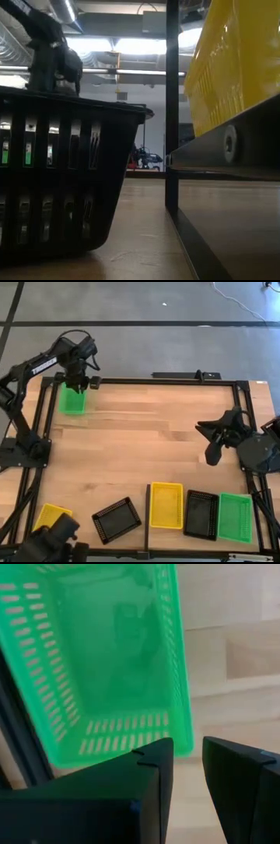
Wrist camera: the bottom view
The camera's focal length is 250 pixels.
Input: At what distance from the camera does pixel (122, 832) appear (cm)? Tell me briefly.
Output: The depth is 3.6 centimetres.
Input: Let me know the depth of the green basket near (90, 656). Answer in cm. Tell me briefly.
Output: It's 22.2 centimetres away.
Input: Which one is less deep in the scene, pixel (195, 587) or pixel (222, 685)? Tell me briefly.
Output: Closer: pixel (195, 587)
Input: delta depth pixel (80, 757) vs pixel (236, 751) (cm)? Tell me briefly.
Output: It's 13.4 centimetres deeper.
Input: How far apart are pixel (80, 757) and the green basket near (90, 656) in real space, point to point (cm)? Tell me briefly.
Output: 8.5 centimetres
